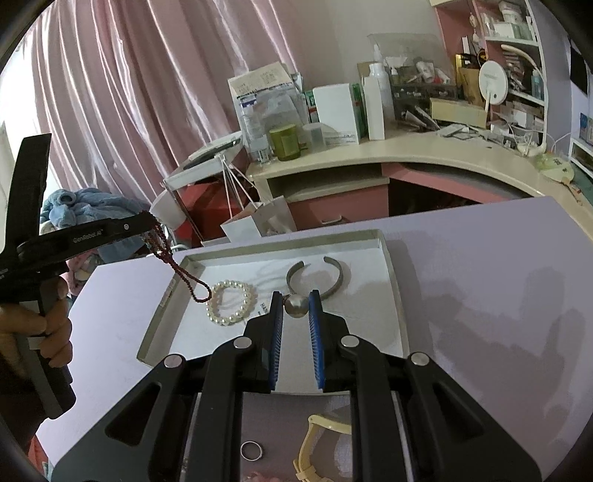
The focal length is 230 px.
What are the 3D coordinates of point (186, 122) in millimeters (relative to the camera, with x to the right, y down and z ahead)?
(-487, -527, 833)

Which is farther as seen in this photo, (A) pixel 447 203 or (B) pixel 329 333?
(A) pixel 447 203

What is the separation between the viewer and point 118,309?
327mm

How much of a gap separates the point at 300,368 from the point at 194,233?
65.0 cm

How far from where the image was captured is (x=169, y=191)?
0.594m

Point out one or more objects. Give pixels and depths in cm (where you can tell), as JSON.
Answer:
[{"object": "pale lilac tabletop", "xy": [463, 297], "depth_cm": 19.4}, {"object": "round silvery ball pendant", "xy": [295, 306], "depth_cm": 11.4}, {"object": "thin silver ring", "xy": [251, 451]}, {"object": "cream plastic watch strap", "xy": [315, 445]}]

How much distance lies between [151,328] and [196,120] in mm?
890

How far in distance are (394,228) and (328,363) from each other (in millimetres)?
276

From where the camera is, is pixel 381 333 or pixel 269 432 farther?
pixel 381 333

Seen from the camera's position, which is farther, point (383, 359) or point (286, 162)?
point (286, 162)

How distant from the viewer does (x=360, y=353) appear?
0.214 feet

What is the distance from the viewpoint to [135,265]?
0.426m

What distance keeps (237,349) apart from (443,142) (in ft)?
2.389

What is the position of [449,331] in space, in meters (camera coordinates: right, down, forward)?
(0.151, 0.088, 0.175)

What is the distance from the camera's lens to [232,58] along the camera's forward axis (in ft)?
2.253

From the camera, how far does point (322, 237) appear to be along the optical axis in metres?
0.291

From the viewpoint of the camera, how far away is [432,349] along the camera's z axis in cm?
16.9

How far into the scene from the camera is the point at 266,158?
25.02 inches
